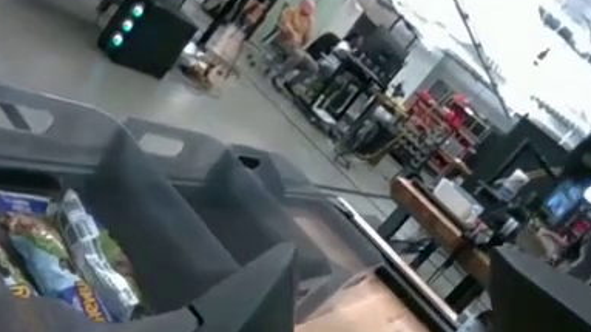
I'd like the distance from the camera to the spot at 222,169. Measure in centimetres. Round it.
about 53 centimetres
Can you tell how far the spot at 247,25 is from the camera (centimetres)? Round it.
about 390 centimetres
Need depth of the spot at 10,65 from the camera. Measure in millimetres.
about 2505 millimetres
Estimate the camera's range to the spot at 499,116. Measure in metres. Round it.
about 4.38 metres
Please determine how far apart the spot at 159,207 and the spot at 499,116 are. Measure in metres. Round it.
about 4.48 metres
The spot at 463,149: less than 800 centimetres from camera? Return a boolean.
true
